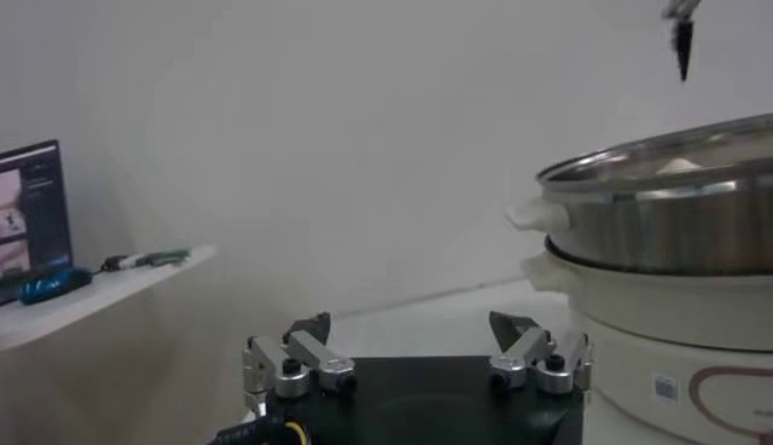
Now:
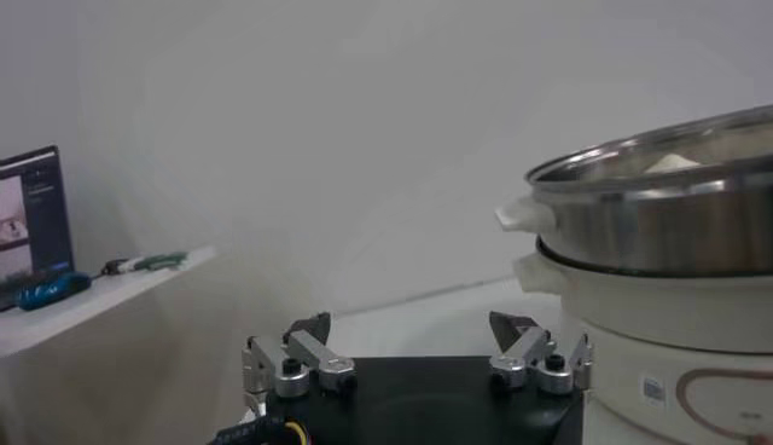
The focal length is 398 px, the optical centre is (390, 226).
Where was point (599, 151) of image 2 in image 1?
[609, 154]
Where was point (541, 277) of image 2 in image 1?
[551, 276]
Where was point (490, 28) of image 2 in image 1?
[496, 32]
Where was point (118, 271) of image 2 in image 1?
[119, 267]
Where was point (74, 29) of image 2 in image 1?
[78, 24]
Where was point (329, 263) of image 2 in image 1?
[330, 263]
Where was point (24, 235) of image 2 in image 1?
[22, 229]
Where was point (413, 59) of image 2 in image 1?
[419, 61]
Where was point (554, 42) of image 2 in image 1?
[559, 48]
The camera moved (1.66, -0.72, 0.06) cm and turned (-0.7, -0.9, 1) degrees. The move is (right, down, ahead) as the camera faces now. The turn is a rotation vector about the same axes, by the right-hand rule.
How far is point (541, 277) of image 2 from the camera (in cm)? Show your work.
Same point in image 1: (551, 276)
Lens distortion: small
With the camera's turn undone = (551, 276) rotated by (0.7, 0.9, -1) degrees = (559, 268)
Shift in x = 559 - 541 = 18 px
Pixels from centre = 559 - 390 = 169 px
Depth = (focal length * move right - pixels from centre * move ahead) / shift = (398 * 1.66 - 169 * 0.06) / 18 = (660.68 - 10.14) / 18 = 650.54 / 18 = 36.1 cm
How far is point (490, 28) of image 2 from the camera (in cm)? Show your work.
Same point in image 1: (496, 32)
Lens distortion: small
With the camera's turn undone = (496, 32) rotated by (0.7, 0.9, -1) degrees = (500, 23)
Shift in x = 500 - 490 = 10 px
Pixels from centre = 500 - 390 = 110 px
Depth = (focal length * move right - pixels from centre * move ahead) / shift = (398 * 1.66 - 110 * 0.06) / 10 = (660.68 - 6.6) / 10 = 654.08 / 10 = 65.4 cm
